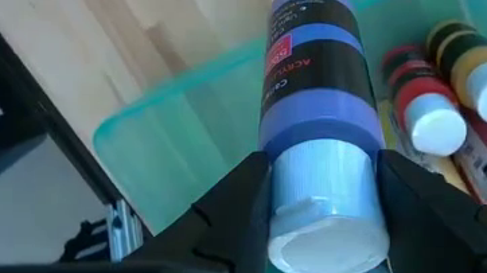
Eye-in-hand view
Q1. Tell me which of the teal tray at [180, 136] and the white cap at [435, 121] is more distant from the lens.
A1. the teal tray

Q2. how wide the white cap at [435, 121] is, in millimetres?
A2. 26 millimetres

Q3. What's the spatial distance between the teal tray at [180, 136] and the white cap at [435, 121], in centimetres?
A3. 20.0 centimetres

